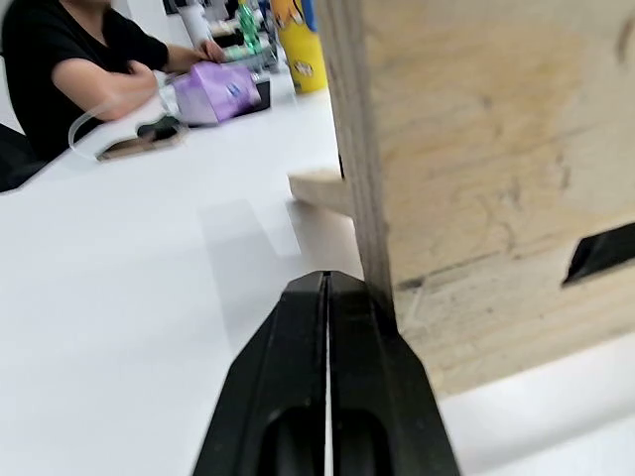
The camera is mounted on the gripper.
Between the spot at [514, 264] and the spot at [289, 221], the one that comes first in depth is the spot at [514, 264].
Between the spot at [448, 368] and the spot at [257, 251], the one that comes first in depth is the spot at [448, 368].
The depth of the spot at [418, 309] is 70 mm.
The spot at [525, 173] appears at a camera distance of 59 mm.
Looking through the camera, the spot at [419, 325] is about 73 mm away.
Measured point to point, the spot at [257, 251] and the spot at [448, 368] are 176 mm apart.
